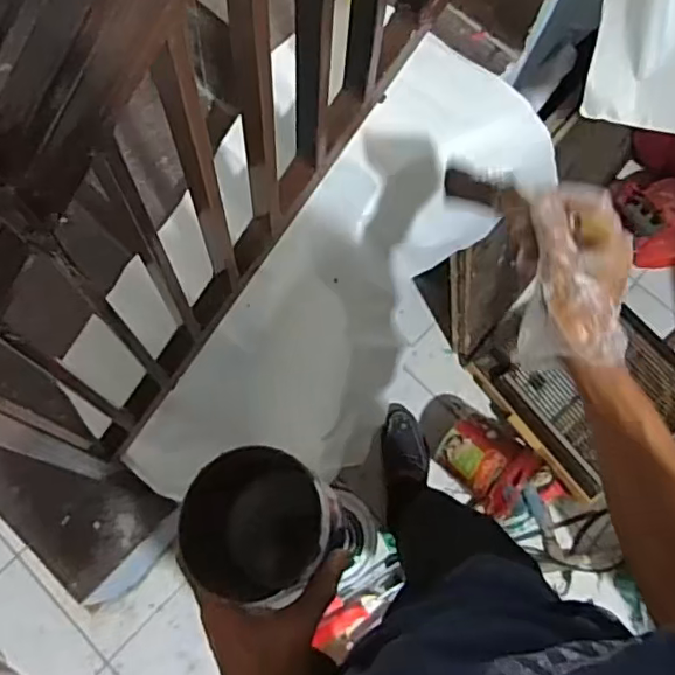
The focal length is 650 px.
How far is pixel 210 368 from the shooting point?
102.9cm

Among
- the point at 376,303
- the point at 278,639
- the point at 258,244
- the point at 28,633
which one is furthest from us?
the point at 28,633

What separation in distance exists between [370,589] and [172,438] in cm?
64.0

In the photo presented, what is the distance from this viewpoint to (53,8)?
392 mm

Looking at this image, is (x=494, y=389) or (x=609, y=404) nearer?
(x=609, y=404)

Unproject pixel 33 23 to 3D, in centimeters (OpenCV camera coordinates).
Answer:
(-18.7, -19.3, 39.3)

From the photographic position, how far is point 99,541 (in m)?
1.25

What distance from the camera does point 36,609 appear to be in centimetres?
139.7

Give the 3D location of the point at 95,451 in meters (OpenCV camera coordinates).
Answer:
(-0.367, 0.171, 0.993)

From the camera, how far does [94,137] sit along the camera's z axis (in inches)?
18.95

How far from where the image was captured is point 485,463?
4.522 feet

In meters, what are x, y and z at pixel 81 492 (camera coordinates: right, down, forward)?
(-0.488, 0.293, 1.253)

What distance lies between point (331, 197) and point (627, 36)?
0.40 m

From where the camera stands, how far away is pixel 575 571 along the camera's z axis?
1473mm

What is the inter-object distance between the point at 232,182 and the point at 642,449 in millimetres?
668

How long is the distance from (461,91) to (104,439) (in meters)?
0.74

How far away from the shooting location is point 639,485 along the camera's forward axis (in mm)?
518

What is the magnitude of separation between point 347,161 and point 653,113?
0.37 m

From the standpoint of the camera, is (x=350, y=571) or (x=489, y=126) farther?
(x=350, y=571)

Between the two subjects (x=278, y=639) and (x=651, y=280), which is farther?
(x=651, y=280)

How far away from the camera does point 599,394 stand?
0.54 m

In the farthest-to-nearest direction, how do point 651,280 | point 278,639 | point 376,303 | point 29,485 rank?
point 651,280
point 29,485
point 376,303
point 278,639

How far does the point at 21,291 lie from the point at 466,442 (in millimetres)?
909
